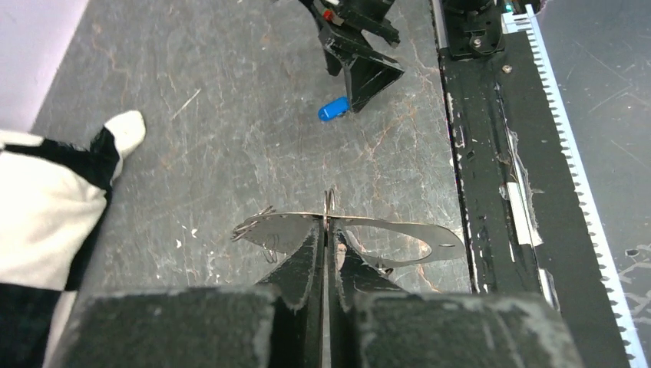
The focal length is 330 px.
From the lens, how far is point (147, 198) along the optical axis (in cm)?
46.8

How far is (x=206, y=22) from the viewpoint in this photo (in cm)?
59.9

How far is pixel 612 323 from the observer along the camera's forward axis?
0.968 feet

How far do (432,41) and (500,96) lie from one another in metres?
0.130

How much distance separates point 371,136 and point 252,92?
0.203 meters

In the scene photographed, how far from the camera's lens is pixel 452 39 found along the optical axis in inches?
17.78

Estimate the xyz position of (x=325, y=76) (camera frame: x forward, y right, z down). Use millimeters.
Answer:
(487, -7, -160)

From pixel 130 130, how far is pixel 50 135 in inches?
7.45

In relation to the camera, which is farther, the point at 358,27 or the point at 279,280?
the point at 358,27

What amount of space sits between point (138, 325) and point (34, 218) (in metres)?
0.469

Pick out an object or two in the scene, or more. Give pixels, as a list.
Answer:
- keyring (384, 223)

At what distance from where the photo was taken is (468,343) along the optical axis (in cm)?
3.0

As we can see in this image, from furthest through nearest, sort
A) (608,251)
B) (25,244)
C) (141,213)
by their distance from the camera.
(141,213) → (25,244) → (608,251)

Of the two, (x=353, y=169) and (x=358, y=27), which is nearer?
(x=358, y=27)

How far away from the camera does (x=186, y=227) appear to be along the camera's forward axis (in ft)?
1.430

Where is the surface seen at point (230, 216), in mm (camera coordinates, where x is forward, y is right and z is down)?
(428, -129, 41)

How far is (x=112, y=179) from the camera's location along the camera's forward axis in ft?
1.594

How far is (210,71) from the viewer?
0.544 metres
